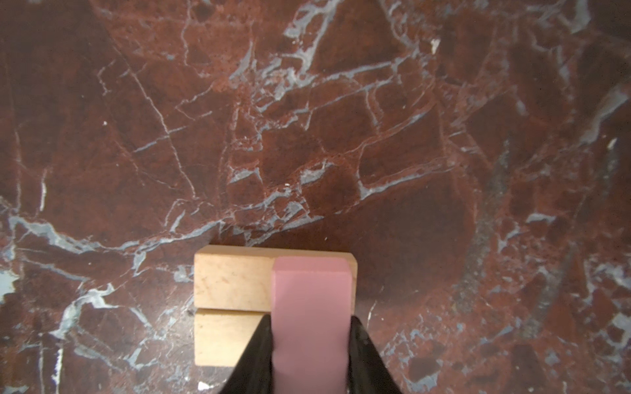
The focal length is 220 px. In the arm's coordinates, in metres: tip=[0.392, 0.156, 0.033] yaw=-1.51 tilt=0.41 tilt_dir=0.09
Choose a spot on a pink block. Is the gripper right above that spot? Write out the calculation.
Pink block: at (312, 282)
Going straight down, the gripper lands at: (305, 325)
Gap right in the picture ≈ 0.003 m
Gap up in the picture ≈ 0.023 m
Picture right, in the arm's axes = (cos(yaw), sin(yaw)) = (cos(-1.51), sin(-1.51)) = (0.061, -0.998)
Picture up, in the arm's axes = (-sin(yaw), cos(yaw)) = (0.998, 0.061)
Move = gap right × picture right + gap up × picture up = 0.003 × (0.061, -0.998) + 0.023 × (0.998, 0.061) = (0.023, -0.002) m
Goal = tip + move = (0.392, 0.156) + (0.023, -0.002) = (0.415, 0.154) m
Distance to move = √(0.023² + (-0.002)²) = 0.023 m
Lined up (within 0.02 m)? 0.023 ≥ 0.02, so no
